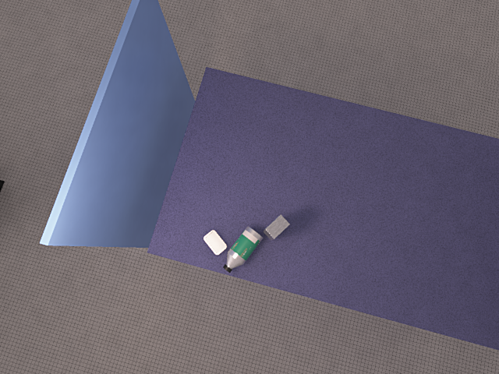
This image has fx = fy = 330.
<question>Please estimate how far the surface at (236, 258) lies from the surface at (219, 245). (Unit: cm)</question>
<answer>10</answer>
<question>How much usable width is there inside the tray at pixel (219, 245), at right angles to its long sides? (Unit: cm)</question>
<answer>4</answer>
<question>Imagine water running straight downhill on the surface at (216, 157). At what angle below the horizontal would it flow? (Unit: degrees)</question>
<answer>0</answer>
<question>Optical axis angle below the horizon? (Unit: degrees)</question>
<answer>79</answer>
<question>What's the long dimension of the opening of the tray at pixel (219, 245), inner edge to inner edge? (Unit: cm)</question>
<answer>7</answer>
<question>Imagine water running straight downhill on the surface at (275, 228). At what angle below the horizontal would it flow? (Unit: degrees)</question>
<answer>0</answer>
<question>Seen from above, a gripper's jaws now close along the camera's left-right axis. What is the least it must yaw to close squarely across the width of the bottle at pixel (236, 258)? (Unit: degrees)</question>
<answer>38</answer>
